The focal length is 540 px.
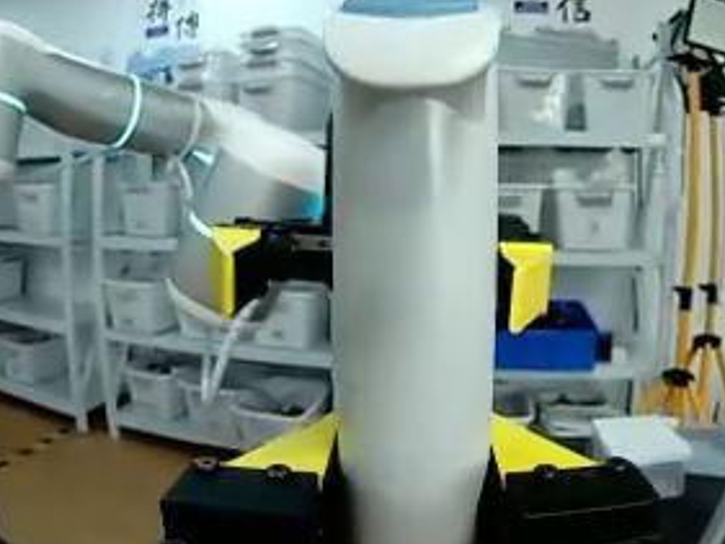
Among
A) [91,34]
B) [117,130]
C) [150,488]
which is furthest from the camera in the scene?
[91,34]

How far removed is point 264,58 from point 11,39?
5.352 feet

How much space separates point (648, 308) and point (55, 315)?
282.8 cm

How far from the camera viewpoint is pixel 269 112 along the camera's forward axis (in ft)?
6.617

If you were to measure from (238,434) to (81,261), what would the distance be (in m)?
1.305

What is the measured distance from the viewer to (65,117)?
0.578m

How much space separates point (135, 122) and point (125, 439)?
214.7cm

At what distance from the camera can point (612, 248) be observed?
5.681 ft

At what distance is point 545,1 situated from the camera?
2199 mm

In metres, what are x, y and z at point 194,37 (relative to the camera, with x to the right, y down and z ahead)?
(-0.919, -1.221, 2.613)

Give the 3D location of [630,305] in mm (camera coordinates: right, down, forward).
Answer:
(1194, 170, 2232)

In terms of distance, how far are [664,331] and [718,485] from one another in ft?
4.390

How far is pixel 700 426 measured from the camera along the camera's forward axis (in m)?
0.659

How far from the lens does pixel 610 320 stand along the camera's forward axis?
89.22 inches

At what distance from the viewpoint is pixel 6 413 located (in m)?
2.449

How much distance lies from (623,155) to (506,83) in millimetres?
501

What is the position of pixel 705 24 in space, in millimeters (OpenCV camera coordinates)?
(1080, -772, 1344)

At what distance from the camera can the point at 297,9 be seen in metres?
2.474

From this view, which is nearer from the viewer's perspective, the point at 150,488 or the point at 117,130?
the point at 117,130

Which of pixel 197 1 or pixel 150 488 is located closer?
pixel 150 488

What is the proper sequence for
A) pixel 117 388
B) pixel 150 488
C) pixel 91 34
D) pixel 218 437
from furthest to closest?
pixel 91 34
pixel 117 388
pixel 218 437
pixel 150 488

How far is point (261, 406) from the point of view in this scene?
2.148 meters
